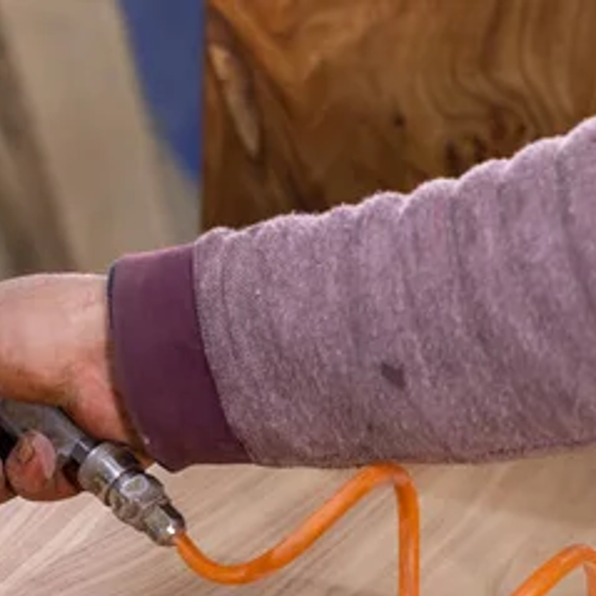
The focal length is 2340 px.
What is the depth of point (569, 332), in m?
0.951
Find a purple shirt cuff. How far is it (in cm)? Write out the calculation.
Position in the image: (165, 362)
Endpoints: (138, 255), (193, 462)
Size in the image = √((193 - 138)² + (462 - 255)²) = 214 px
Real size ≈ 9.5 cm
Distance from the camera = focal length × real size / size in the image = 2340 × 9.5 / 214 = 103.9 cm
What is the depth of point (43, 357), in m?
1.073
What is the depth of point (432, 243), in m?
0.976
